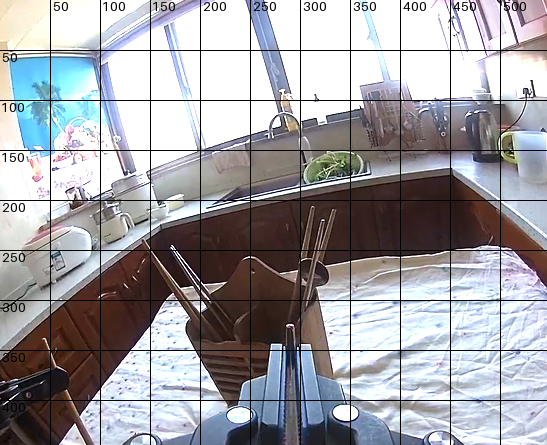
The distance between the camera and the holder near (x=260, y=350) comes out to 1 ft.
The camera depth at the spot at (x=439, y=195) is 4 ft.
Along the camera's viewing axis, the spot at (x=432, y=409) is 1 ft out.
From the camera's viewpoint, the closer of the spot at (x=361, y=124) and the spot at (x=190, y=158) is the spot at (x=361, y=124).
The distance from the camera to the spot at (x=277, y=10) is 6 ft.
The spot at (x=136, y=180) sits 6 ft from the camera.
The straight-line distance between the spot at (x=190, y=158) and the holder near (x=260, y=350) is 7 ft.
